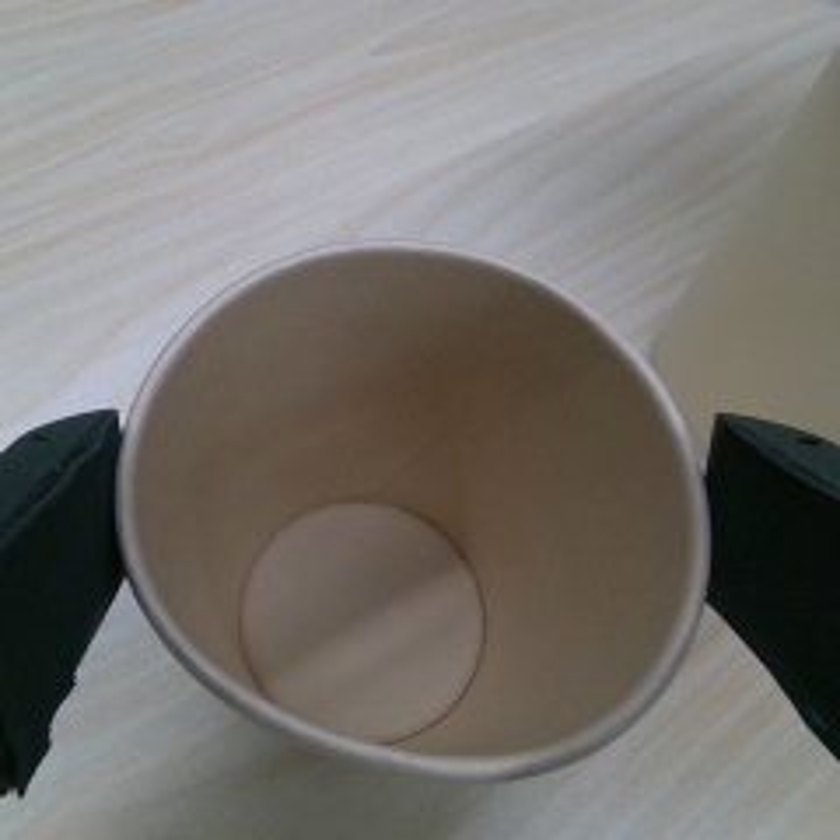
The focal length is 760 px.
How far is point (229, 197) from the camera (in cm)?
22.3
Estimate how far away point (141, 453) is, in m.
0.091
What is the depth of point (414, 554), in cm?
17.2
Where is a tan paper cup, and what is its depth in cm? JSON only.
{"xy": [414, 530], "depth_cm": 17.4}
